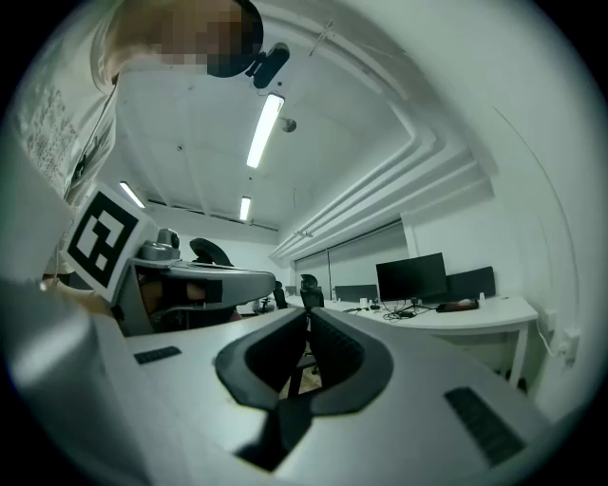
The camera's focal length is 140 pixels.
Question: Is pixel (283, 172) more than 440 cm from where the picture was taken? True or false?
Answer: False.

